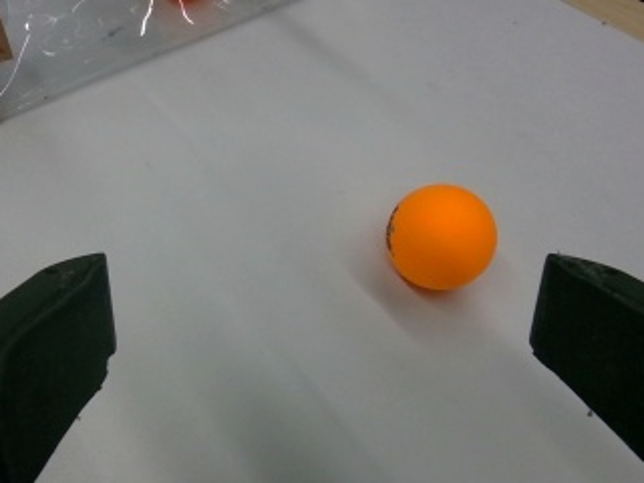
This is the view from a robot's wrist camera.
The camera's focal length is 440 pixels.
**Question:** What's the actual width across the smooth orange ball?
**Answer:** I'd estimate 3.7 centimetres.

